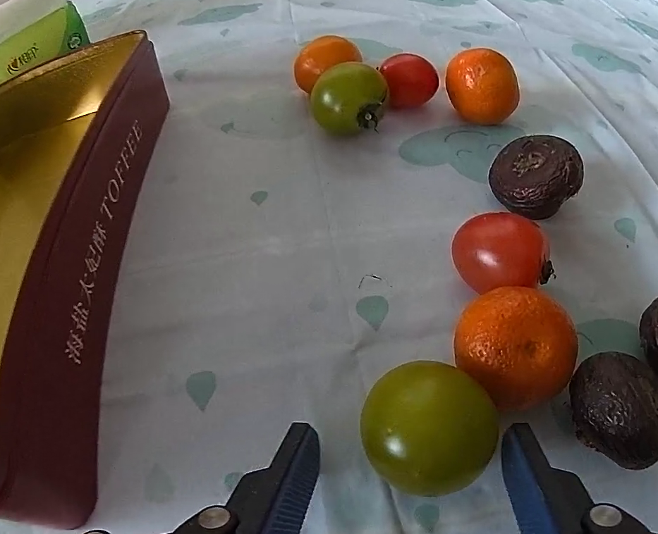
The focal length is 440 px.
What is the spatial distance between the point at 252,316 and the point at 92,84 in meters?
0.138

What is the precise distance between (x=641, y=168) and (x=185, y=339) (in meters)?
0.236

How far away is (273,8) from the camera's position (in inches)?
12.40

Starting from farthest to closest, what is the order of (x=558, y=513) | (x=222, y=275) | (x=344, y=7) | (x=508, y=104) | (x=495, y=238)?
(x=344, y=7), (x=508, y=104), (x=222, y=275), (x=495, y=238), (x=558, y=513)

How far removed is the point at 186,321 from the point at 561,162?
155 millimetres

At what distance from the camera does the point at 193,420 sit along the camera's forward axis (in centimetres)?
13.1

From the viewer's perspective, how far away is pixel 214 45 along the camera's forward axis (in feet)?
0.920

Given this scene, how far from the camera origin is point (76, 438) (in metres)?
0.116

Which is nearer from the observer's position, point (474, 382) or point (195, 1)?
point (474, 382)

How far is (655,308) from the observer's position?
120mm

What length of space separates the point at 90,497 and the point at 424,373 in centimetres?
11.6

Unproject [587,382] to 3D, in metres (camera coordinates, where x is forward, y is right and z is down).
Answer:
(0.106, 0.074, 0.032)

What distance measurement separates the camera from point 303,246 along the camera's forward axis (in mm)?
167

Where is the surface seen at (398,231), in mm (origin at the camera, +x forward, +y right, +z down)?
(168, 27, -14)

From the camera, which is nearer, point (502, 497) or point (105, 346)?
point (502, 497)

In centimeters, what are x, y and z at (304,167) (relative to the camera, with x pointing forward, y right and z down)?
(19.3, -1.2, -4.5)

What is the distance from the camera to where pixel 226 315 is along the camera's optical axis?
0.500 feet

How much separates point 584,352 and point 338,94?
0.146 m

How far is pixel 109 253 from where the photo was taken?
0.528 ft

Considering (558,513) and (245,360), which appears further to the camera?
(245,360)

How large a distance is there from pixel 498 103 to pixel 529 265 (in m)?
0.099

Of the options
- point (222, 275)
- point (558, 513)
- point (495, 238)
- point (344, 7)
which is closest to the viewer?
point (558, 513)

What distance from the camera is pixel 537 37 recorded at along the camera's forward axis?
0.905 feet
